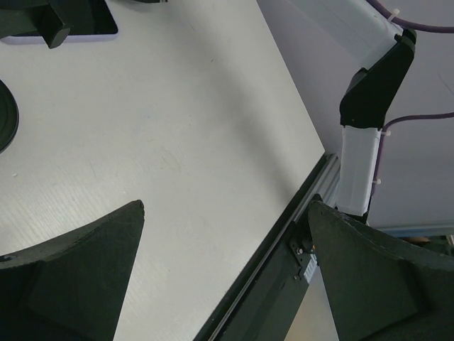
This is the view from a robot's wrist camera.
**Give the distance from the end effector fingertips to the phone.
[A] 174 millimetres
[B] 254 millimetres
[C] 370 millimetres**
C

